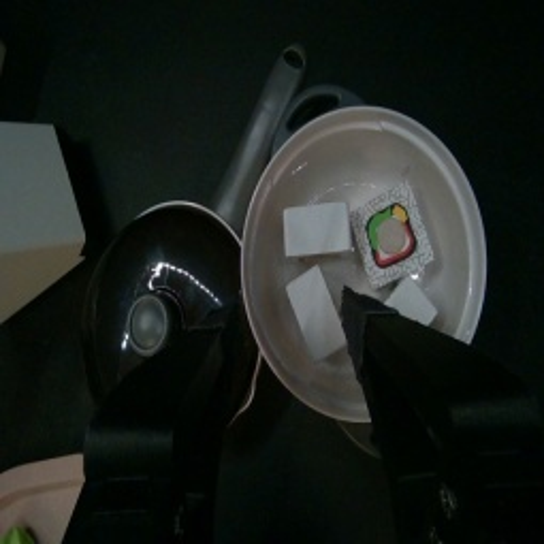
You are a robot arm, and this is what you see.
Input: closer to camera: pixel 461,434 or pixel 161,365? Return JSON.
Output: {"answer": "pixel 461,434"}
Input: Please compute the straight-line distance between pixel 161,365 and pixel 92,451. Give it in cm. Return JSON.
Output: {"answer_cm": 2.4}
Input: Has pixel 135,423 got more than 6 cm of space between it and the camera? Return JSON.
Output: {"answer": true}
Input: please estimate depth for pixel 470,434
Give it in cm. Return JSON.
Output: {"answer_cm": 7.0}
